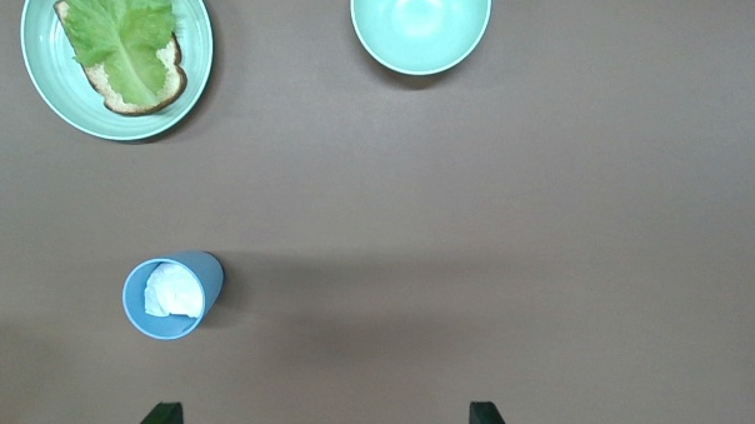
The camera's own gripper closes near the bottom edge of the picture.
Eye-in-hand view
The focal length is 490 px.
The blue cup near column 203, row 267: nearer than 80 centimeters to the end effector's fingertips? Write 1 for yes and 0 for no.

1

